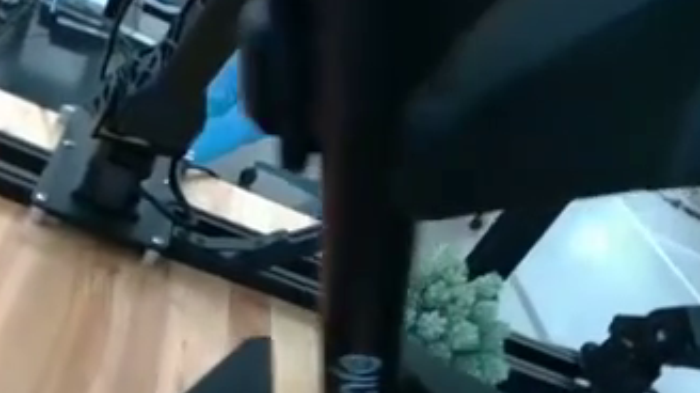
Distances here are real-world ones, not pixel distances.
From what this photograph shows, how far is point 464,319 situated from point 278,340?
17.3 centimetres

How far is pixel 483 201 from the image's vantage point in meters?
0.068

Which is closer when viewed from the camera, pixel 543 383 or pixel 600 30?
pixel 600 30

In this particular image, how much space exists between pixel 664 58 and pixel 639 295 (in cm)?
420.8

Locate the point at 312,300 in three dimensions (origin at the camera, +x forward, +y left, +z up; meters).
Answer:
(0.692, 0.039, -0.105)

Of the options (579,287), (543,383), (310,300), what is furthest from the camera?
(579,287)

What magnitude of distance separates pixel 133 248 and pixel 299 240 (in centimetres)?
16.0

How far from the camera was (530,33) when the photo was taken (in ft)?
0.214

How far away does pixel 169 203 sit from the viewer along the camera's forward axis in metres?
0.660

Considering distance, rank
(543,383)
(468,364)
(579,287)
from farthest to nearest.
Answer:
1. (579,287)
2. (543,383)
3. (468,364)

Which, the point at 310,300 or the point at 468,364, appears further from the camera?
the point at 310,300

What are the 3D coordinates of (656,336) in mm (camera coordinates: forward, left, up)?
(790, -335, -156)

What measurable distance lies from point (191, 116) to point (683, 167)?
1.793 feet

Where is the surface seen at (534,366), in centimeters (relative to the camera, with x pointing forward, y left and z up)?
(80.4, -20.9, -19.5)

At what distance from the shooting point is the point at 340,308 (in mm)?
79

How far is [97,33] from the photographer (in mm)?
2789

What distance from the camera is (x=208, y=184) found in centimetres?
79.5

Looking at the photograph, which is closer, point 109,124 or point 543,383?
point 109,124

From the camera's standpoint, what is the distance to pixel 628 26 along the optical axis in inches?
2.67

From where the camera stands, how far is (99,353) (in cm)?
50.5

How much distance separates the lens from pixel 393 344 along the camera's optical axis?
8.4 centimetres

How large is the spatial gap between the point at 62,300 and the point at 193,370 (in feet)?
0.392

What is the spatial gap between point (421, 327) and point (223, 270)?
0.213 meters
